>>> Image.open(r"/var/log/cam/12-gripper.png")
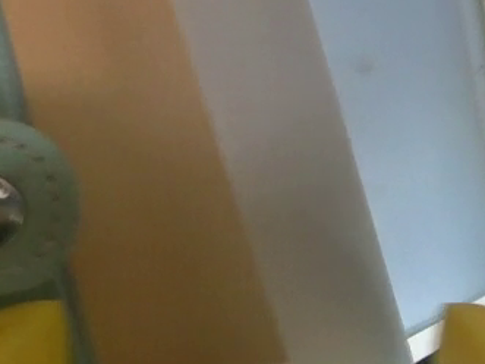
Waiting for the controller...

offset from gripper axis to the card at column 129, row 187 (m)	left: 0.02, up: 0.02
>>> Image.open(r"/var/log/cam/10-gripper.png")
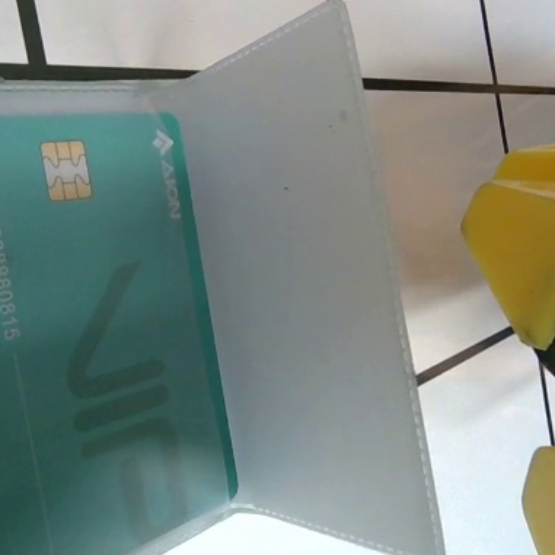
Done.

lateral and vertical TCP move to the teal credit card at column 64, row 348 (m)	left: 0.03, up: 0.01
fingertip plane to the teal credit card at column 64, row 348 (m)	0.02
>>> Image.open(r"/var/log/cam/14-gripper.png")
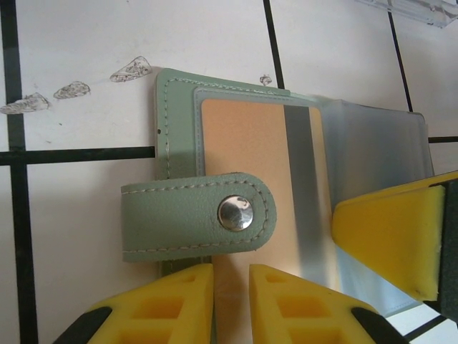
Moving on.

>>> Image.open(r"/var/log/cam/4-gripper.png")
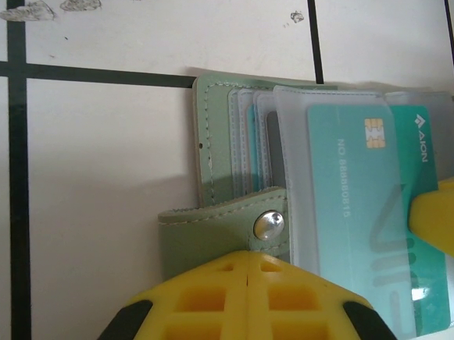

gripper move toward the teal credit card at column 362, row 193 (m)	right: 0.04, up: 0.01, forward: 0.02
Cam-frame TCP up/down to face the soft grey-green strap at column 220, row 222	up
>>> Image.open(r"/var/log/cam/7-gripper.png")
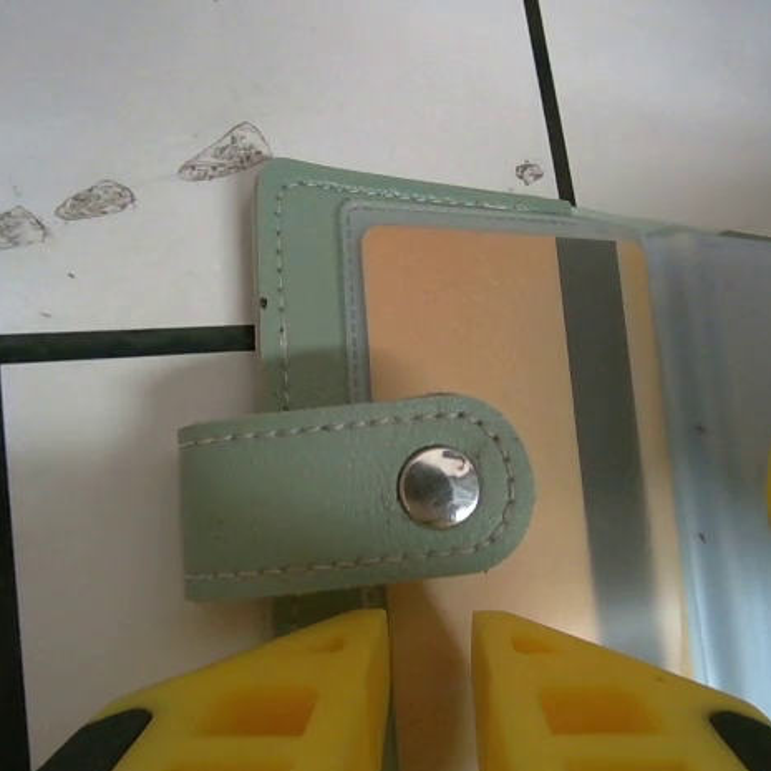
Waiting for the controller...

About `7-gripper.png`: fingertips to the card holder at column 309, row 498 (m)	0.03
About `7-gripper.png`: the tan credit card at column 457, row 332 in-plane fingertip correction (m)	right: 0.00, up: 0.04
